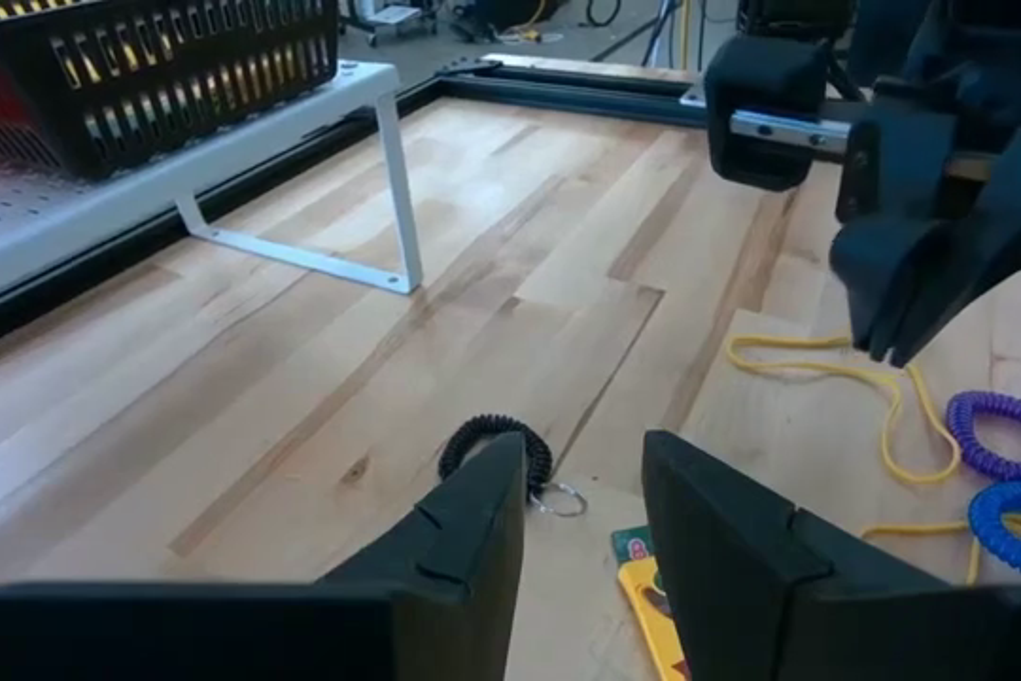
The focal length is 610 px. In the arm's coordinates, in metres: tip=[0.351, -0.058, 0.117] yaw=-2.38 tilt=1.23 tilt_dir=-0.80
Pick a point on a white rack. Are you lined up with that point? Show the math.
White rack: pixel (16, 218)
Spot straight below the gripper: below the picture
Gap right in the picture ≈ -0.173 m
Gap up in the picture ≈ 0.100 m
Picture right, in the arm's axes = (cos(yaw), sin(yaw)) = (cos(-2.38), sin(-2.38)) = (-0.724, -0.690)
Picture up, in the arm's axes = (-sin(yaw), cos(yaw)) = (0.690, -0.724)
Move = gap right × picture right + gap up × picture up = -0.173 × (-0.724, -0.690) + 0.100 × (0.690, -0.724) = (0.194, 0.047) m
New position = tip + move = (0.351, -0.058) + (0.194, 0.047) = (0.545, -0.011) m
Length of the move = √(0.194² + 0.047²) = 0.200 m
Lined up (within 0.02 m)? 0.200 ≥ 0.02, so no
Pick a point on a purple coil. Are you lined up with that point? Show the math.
Purple coil: pixel (972, 403)
Spot straight below the gripper: below the picture
Gap right in the picture ≈ 0.193 m
Gap up in the picture ≈ 0.132 m
Picture right, in the arm's axes = (cos(yaw), sin(yaw)) = (cos(-2.38), sin(-2.38)) = (-0.724, -0.690)
Picture up, in the arm's axes = (-sin(yaw), cos(yaw)) = (0.690, -0.724)
Move = gap right × picture right + gap up × picture up = 0.193 × (-0.724, -0.690) + 0.132 × (0.690, -0.724) = (-0.049, -0.229) m
New position = tip + move = (0.351, -0.058) + (-0.049, -0.229) = (0.302, -0.287) m
Length of the move = √((-0.049)² + (-0.229)²) = 0.234 m
Lined up (within 0.02 m)? 0.234 ≥ 0.02, so no
